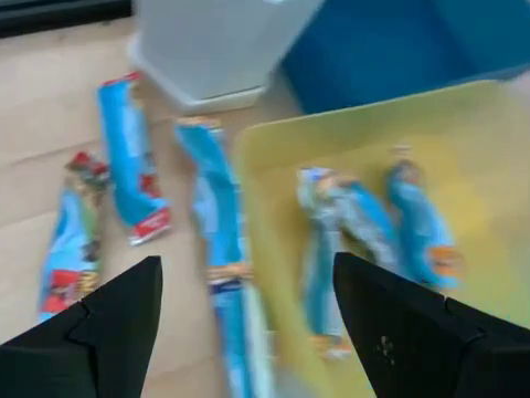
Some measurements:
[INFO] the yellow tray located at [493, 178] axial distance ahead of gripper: 21.8 centimetres
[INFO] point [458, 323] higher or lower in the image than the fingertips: lower
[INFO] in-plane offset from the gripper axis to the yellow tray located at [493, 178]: 24.6 centimetres to the right, 3.5 centimetres down
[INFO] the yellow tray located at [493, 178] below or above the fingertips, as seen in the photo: above
